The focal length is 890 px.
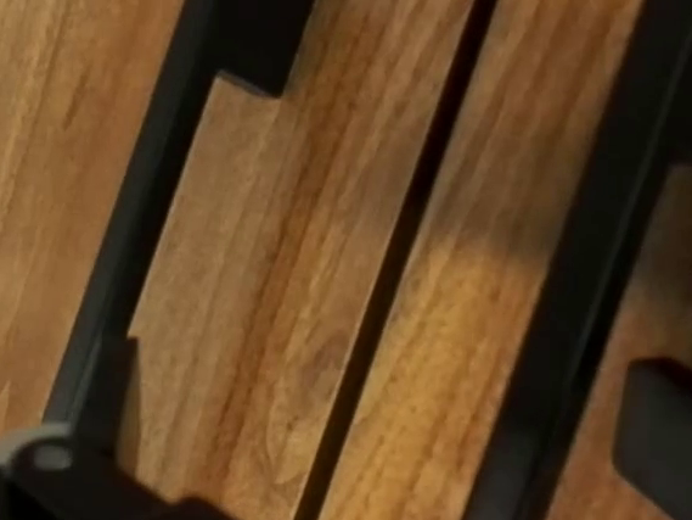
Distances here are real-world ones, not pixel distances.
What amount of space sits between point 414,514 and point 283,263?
0.218 ft

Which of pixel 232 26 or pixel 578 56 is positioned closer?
pixel 578 56

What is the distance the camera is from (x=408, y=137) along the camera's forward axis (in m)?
0.21

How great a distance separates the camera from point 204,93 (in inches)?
8.12

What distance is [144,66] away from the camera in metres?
0.26

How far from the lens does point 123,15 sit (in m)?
0.27

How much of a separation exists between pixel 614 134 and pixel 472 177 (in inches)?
2.11

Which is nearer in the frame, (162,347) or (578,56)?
(578,56)

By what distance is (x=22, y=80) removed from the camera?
0.30 meters

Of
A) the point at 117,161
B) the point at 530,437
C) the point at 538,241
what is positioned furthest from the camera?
the point at 117,161

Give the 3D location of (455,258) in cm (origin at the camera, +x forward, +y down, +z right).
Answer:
(19.3, 0.0, 2.2)

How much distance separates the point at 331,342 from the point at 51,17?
0.17 m

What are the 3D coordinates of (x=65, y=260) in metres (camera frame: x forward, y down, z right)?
(0.265, 0.000, -0.086)

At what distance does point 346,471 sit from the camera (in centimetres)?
19.6

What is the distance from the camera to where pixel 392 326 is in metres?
0.20

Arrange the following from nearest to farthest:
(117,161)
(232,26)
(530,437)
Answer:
(530,437), (232,26), (117,161)

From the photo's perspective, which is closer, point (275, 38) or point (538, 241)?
point (538, 241)

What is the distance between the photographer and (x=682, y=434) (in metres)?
0.15

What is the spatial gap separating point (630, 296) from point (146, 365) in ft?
0.40

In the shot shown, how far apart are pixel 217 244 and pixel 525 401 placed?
0.371 feet

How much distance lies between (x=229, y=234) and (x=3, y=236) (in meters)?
0.10

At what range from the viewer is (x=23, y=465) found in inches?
4.25

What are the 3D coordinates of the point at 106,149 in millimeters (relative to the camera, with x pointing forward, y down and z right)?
(265, -34, -73)
